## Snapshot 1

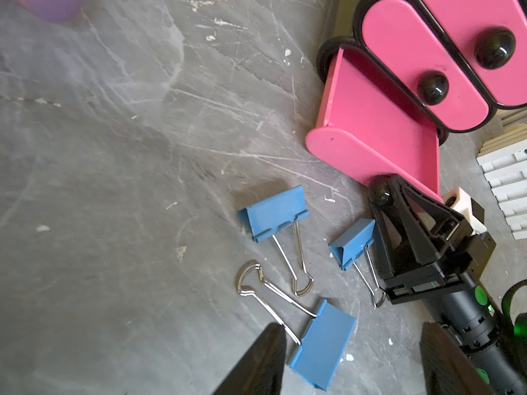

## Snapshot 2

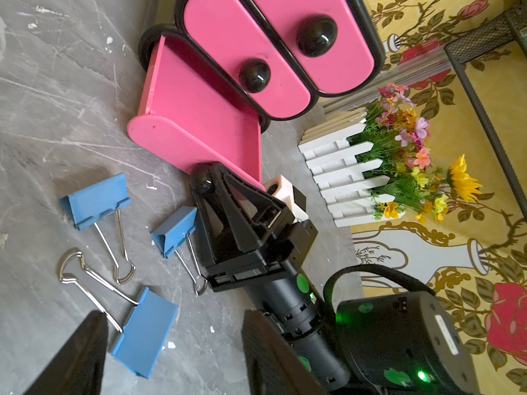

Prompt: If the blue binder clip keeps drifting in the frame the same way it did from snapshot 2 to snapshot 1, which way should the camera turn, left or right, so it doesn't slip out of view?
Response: right

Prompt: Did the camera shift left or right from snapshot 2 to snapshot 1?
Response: left

